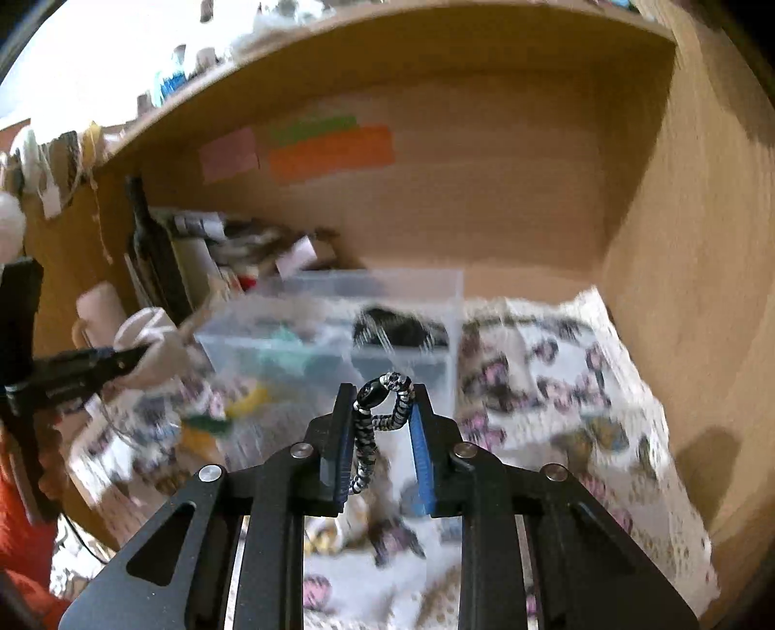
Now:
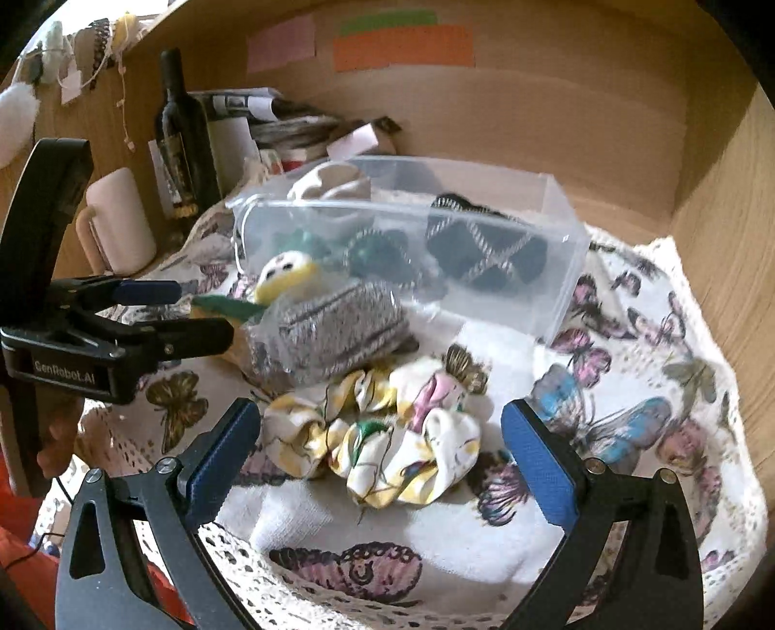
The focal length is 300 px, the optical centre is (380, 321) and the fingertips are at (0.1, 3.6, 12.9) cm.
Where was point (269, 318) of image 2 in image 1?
[231, 436]
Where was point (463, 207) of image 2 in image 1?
[378, 322]
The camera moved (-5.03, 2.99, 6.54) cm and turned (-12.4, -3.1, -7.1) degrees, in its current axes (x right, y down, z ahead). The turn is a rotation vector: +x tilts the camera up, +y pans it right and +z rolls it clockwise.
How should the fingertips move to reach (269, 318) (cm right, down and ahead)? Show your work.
Same point in image 1: (231, 436)
Lens distortion: too large to triangulate
Depth ≈ 13.4 cm
Right of the camera ≈ -5.2 cm
Down from the camera ≈ -0.1 cm
Offset = (right, down, depth) − fingertips = (-5.2, -0.1, 13.4) − (0.1, 3.6, 12.9) = (-5.3, -3.7, 0.5) cm
Between the fingers? no
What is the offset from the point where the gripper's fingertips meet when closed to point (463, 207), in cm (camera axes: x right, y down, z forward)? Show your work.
Same point in image 1: (378, 322)
Lens distortion: too large to triangulate
Depth ≈ 22.7 cm
Right of the camera ≈ 6.8 cm
Down from the camera ≈ -9.3 cm
Offset = (right, down, depth) − fingertips = (6.8, -9.3, 22.7) − (0.1, 3.6, 12.9) = (6.7, -12.9, 9.8) cm
Between the fingers? no
